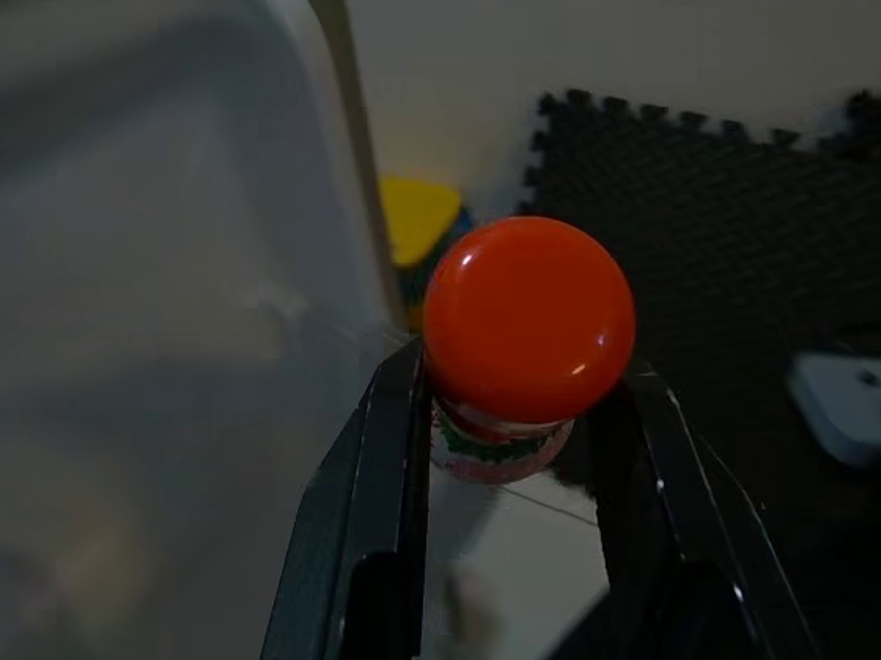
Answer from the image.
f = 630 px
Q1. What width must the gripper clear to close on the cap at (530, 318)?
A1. about 0.028 m

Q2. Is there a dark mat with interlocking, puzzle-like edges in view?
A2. Yes, on the right

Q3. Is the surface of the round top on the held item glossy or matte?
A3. Glossy

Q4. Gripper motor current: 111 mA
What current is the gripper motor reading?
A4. The gripper motor current reads 111 mA.

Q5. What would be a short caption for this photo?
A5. Gripper holding a red-capped container

